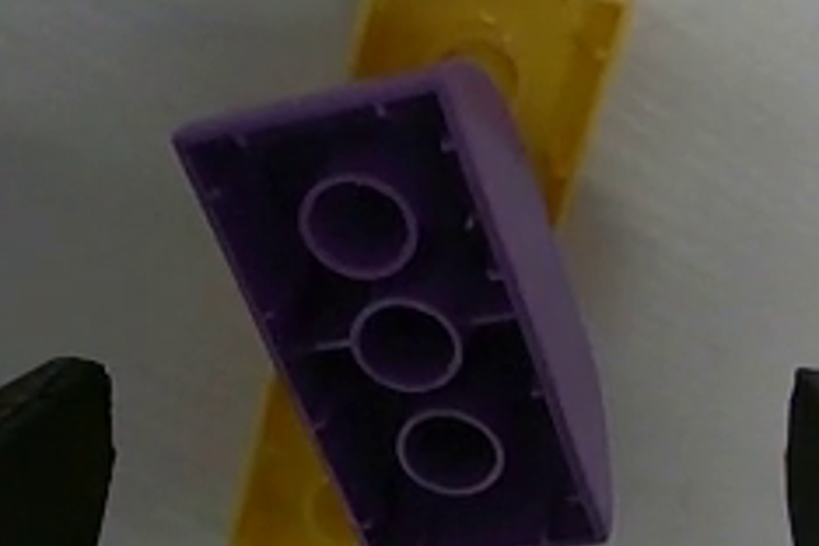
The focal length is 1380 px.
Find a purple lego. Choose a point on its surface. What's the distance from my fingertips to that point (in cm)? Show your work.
Where the fingertips would meet: pixel (442, 392), depth ≈ 14.9 cm
Purple lego: pixel (372, 208), depth ≈ 15.2 cm
Forward = object depth - fingertip depth = 15.2 - 14.9 = 0.3 cm
Right of the fingertips ≈ -0.8 cm
Down from the fingertips ≈ -2.0 cm
Total distance = √(forward² + right² + down²) = √(0.3² + (-0.8)² + (-2.0)²) = 2.2 cm
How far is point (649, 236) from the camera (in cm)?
19.2
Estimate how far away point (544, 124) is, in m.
0.179
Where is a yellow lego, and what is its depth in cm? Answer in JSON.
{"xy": [537, 22], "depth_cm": 17.5}
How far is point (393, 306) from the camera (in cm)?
15.8
